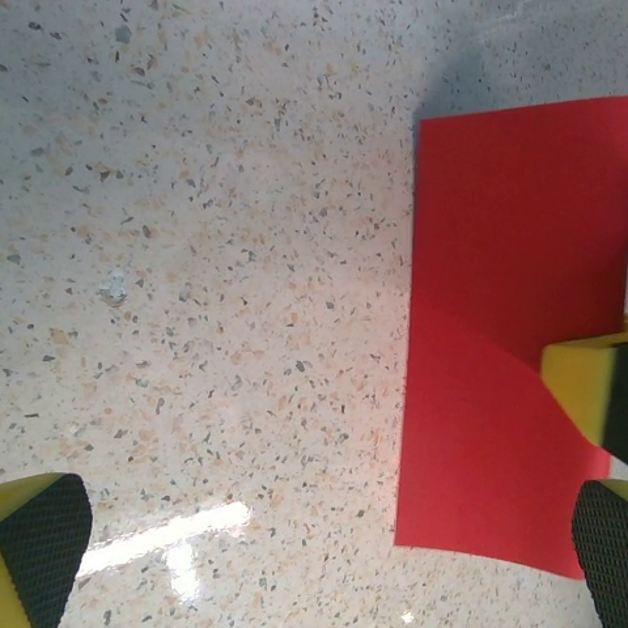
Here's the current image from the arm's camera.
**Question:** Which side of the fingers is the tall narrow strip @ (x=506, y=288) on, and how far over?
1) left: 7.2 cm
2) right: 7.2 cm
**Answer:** 2) right: 7.2 cm

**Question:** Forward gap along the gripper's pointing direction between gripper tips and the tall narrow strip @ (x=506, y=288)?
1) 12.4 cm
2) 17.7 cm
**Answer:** 1) 12.4 cm

